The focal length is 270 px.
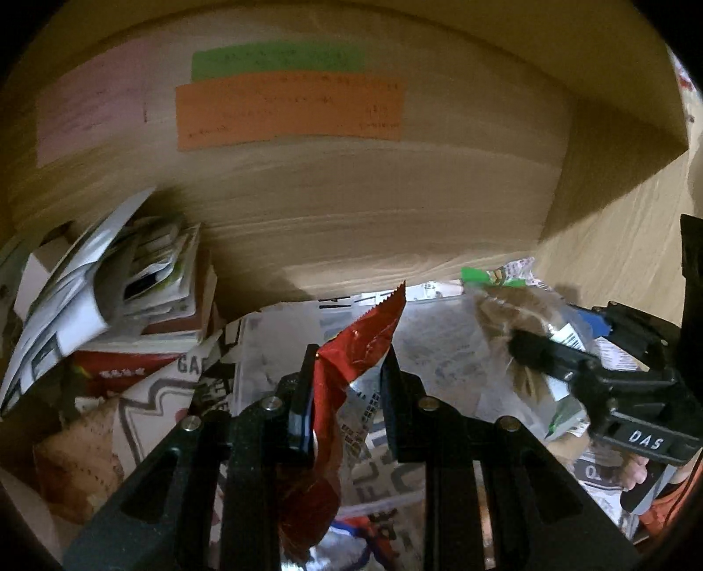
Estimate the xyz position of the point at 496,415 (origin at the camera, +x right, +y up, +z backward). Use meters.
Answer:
(0.143, -0.130, -0.216)

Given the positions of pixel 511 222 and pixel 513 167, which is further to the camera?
pixel 511 222

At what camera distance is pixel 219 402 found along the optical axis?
20.5 cm

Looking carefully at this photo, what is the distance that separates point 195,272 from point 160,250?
39 millimetres

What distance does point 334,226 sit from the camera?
27.7 cm

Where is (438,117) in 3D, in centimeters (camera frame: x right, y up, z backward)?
(9.0, 17.2, -23.2)

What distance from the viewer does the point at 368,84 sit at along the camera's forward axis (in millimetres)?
194

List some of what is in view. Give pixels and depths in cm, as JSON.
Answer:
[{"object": "red snack packet", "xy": [352, 352], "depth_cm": 10.1}, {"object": "orange sticky note", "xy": [290, 110], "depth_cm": 19.2}, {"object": "wooden shelf nook", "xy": [396, 211], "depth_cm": 28.9}]

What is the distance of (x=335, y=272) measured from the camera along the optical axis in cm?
31.2

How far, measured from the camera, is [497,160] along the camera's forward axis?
0.284 metres

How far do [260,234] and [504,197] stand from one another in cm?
32.1

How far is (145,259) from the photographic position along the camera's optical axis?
149mm

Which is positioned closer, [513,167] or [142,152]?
[142,152]

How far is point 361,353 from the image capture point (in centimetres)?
10.2

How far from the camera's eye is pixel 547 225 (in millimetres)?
381

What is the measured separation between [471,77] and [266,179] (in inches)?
9.55

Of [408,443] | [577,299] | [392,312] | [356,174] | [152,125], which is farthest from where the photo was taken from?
[577,299]

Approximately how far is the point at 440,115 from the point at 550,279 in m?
0.354
